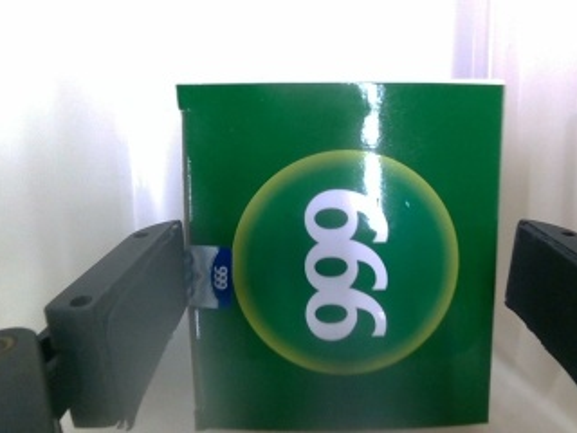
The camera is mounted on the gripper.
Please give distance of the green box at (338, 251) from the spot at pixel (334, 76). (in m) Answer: It's about 0.121 m.
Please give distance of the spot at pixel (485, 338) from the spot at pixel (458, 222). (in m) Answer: It's about 0.026 m.
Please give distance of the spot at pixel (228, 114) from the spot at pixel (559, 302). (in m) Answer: It's about 0.078 m.
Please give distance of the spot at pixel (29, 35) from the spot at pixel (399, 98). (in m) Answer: It's about 0.188 m.
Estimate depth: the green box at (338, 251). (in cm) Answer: Somewhere near 8.0 cm.
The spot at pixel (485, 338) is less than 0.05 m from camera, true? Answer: Nope.
